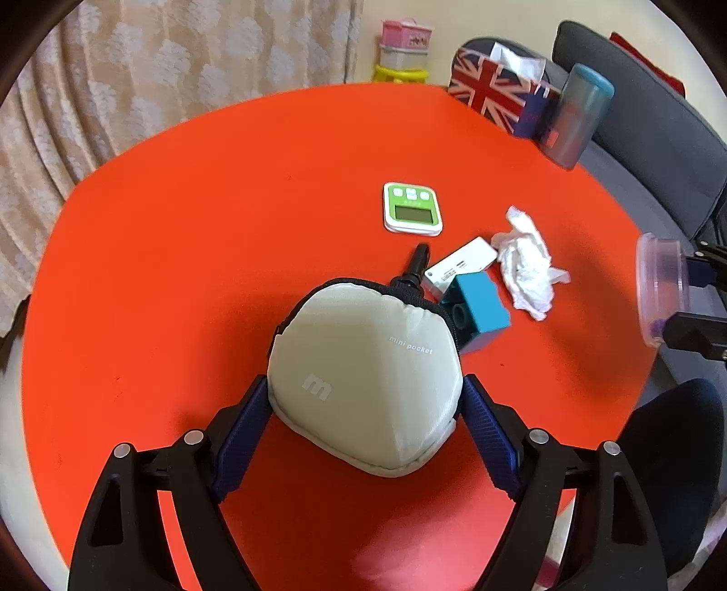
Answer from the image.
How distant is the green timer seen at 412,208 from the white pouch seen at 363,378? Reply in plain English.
Somewhere around 12.7 centimetres.
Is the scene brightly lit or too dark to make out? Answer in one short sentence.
The scene is brightly lit and easy to make out.
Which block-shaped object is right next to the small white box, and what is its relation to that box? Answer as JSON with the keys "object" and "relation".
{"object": "blue block", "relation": "next to"}
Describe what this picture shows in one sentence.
A black gripper with dark blue pads is around a cream-coloured pouch on an orange-red table, with a small digital timer, a blue block, a crumpled tissue and a Union Jack tissue box also on it.
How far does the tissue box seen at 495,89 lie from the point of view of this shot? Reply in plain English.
The tissue box seen at 495,89 sits about 27.9 centimetres away.
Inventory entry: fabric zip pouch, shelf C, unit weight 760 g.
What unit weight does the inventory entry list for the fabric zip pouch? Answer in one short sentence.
The listed unit weight is 760 g.
